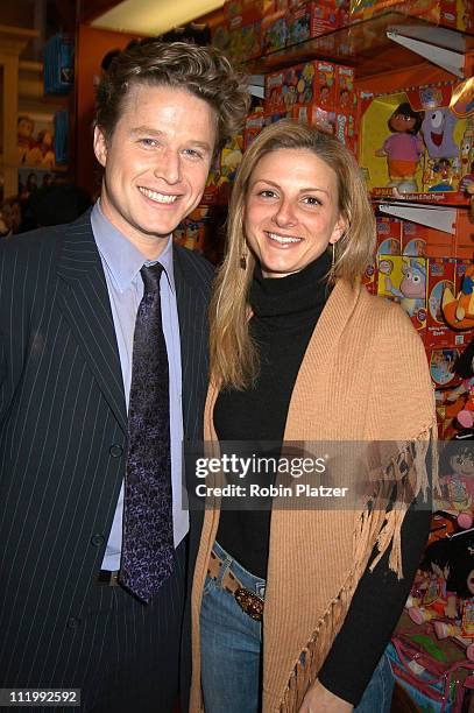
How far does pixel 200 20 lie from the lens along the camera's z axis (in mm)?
3992

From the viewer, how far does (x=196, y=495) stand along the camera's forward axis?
1678 millimetres

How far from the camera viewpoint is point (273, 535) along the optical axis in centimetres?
152

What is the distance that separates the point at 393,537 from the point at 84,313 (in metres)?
0.77

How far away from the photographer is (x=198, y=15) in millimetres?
4070

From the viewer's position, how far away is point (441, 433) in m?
2.34

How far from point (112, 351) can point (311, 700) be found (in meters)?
0.82

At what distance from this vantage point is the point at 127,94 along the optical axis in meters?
1.58

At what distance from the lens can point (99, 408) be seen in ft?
4.73

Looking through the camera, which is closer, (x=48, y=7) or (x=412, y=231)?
(x=412, y=231)

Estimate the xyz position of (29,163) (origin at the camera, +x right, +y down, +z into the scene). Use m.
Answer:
(-1.80, -1.68, 6.26)

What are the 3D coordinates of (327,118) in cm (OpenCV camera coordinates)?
(30, -78, 236)

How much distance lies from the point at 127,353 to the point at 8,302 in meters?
0.26

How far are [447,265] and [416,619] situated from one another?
1172 millimetres

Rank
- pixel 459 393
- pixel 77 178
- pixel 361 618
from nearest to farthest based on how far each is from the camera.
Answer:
pixel 361 618
pixel 459 393
pixel 77 178

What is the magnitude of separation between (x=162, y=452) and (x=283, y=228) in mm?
564

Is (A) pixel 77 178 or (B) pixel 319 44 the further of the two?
(A) pixel 77 178

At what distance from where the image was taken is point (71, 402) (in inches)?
56.2

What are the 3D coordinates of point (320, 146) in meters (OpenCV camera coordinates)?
(0.19, -0.48, 1.64)

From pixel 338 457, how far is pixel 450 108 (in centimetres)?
135

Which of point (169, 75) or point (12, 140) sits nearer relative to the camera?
point (169, 75)

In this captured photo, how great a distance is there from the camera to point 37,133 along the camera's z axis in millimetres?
6309

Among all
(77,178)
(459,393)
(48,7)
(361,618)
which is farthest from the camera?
(48,7)
